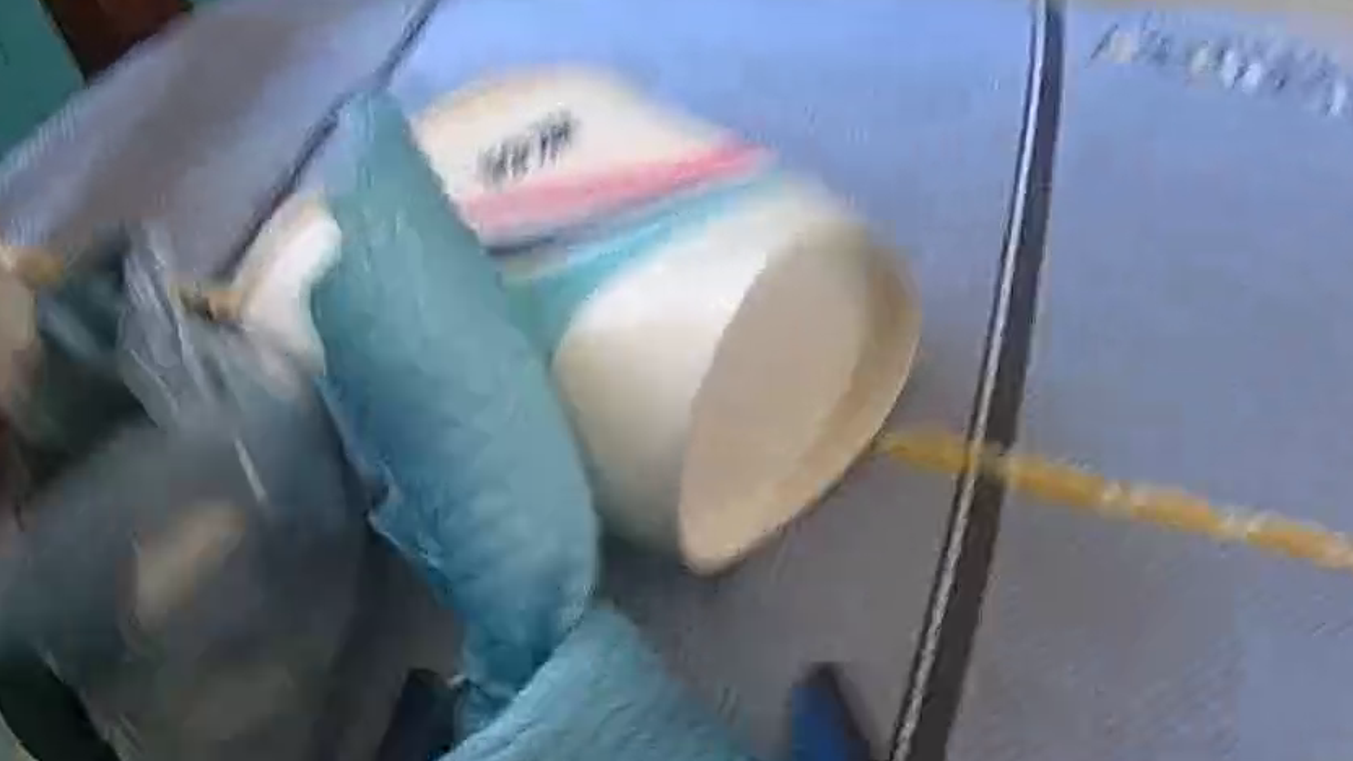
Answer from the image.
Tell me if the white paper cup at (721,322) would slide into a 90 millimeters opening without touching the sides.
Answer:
Yes.
